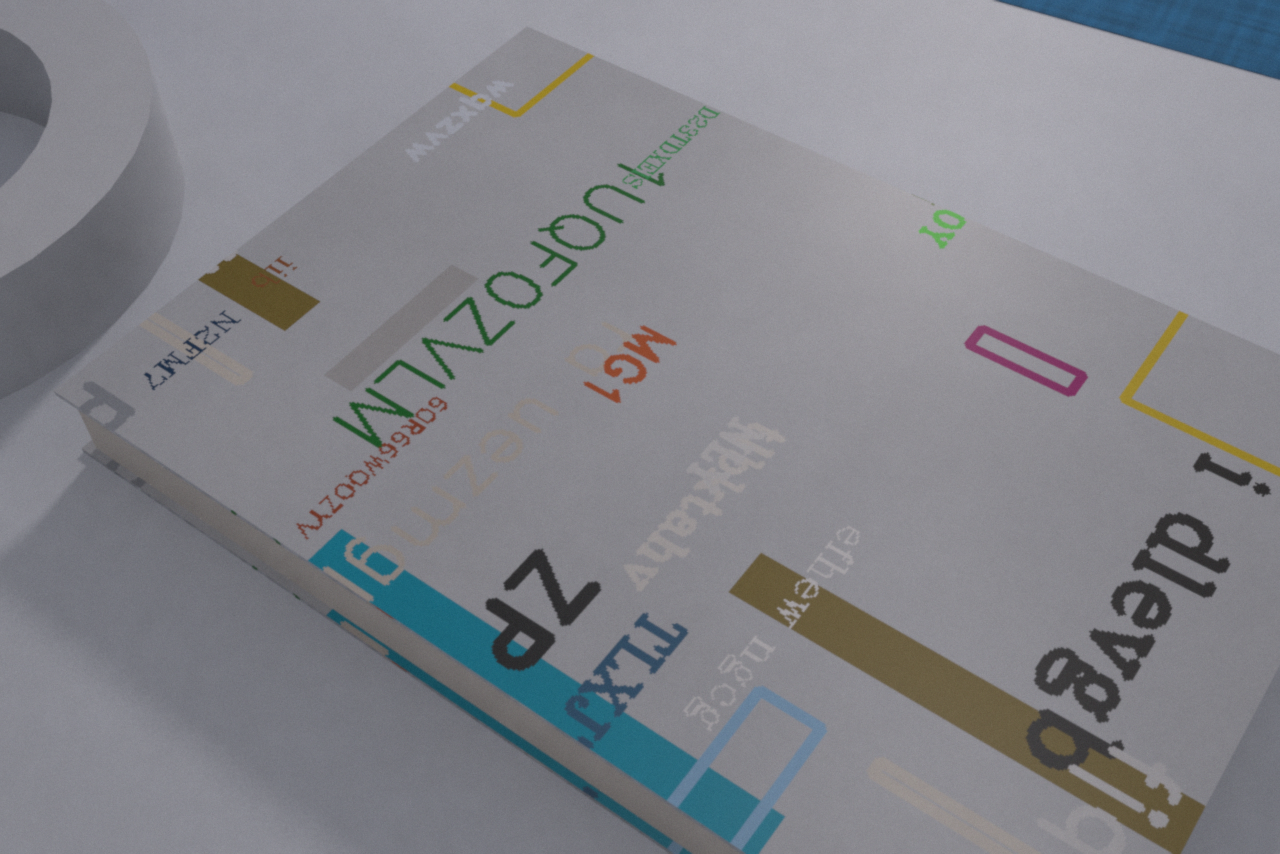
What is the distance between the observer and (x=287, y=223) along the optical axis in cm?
26.6

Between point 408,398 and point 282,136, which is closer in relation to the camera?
point 408,398

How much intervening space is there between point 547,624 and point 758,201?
0.316 ft

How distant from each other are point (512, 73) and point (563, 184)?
35 millimetres

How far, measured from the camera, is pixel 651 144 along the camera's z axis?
27.9 cm

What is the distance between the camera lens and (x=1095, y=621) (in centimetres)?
20.9

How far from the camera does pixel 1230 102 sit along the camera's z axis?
309 mm

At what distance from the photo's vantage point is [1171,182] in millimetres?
293

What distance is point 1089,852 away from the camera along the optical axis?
0.614 feet

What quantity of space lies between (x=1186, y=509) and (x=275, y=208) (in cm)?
17.9

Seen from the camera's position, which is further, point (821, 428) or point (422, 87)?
point (422, 87)

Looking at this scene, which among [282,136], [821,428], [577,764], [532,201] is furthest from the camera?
[282,136]

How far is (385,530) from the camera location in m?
0.22

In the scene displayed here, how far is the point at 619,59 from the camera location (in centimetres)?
32.2

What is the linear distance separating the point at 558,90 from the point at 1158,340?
12.3 cm

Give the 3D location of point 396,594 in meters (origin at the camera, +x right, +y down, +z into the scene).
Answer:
(-0.035, 0.024, 0.214)

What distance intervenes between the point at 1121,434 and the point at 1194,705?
1.88 inches

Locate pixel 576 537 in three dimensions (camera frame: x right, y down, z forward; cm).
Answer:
(-0.9, 1.6, 22.0)

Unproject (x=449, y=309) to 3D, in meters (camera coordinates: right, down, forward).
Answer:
(-0.032, -0.020, 0.251)

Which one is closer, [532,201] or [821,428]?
[821,428]

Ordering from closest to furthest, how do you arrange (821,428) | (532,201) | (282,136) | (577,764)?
(577,764) < (821,428) < (532,201) < (282,136)

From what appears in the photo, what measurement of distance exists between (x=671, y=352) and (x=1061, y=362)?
0.06 metres

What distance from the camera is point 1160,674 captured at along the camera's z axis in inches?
8.02
